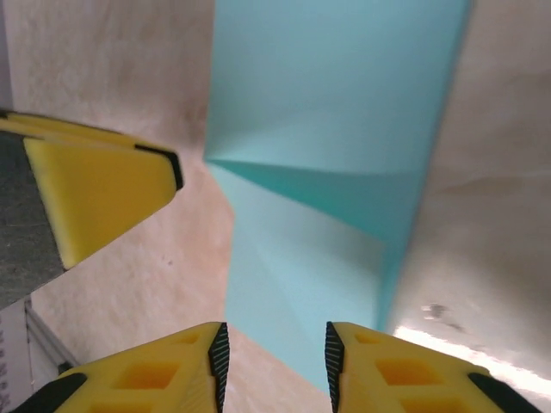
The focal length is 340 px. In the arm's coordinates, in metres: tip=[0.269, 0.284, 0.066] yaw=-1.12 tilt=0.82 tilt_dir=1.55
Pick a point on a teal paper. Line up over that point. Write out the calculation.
Teal paper: pixel (328, 89)
Going straight down, the gripper lands at: (376, 286)
Gap right in the image ≈ -0.023 m
Gap up in the image ≈ 0.079 m
Image right, in the arm's axes = (cos(yaw), sin(yaw)) = (cos(-1.12), sin(-1.12)) = (0.436, -0.900)
Image up, in the arm's axes = (-sin(yaw), cos(yaw)) = (0.900, 0.436)
Move = gap right × image right + gap up × image up = -0.023 × (0.436, -0.900) + 0.079 × (0.900, 0.436) = (0.061, 0.055) m
Goal = tip + move = (0.269, 0.284) + (0.061, 0.055) = (0.330, 0.339) m
Distance to move = √(0.061² + 0.055²) = 0.082 m
Lined up already (within 0.02 m)? 0.082 ≥ 0.02, so no
